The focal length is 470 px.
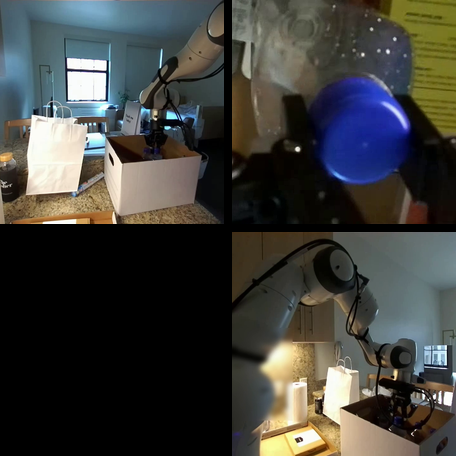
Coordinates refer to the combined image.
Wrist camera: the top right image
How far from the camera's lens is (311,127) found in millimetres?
145

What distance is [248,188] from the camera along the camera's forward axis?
11.7 cm

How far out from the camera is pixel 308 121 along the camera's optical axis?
15.0 centimetres

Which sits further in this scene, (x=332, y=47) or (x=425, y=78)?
(x=425, y=78)

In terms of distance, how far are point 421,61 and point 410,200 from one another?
129 mm

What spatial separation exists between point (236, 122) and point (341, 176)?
0.797 feet

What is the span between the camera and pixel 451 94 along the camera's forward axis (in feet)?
1.228

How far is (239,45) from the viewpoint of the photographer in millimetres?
344

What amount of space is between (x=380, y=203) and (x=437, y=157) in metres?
0.303

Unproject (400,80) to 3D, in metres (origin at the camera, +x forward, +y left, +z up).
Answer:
(0.185, -0.021, 0.012)

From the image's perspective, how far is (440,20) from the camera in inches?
13.97

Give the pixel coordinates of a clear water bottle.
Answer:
(330, 48)

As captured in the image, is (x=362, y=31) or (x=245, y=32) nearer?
(x=362, y=31)

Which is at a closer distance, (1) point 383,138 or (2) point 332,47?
(1) point 383,138

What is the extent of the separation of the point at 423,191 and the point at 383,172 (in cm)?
1.3

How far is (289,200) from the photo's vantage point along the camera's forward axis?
10.3cm

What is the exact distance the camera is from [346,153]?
146 millimetres

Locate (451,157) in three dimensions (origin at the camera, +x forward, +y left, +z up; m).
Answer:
(0.130, -0.028, -0.012)
